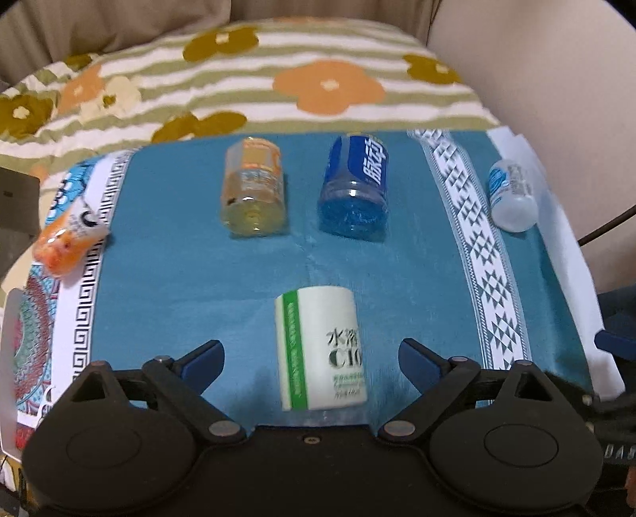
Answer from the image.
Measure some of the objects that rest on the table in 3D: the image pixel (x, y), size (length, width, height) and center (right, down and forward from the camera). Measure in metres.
small clear plastic bottle: [252, 201]; [0.079, 0.054, 0.058]; [-0.059, -0.066, 0.275] m
blue bottle: [352, 202]; [0.085, 0.066, 0.063]; [0.037, -0.068, 0.280] m

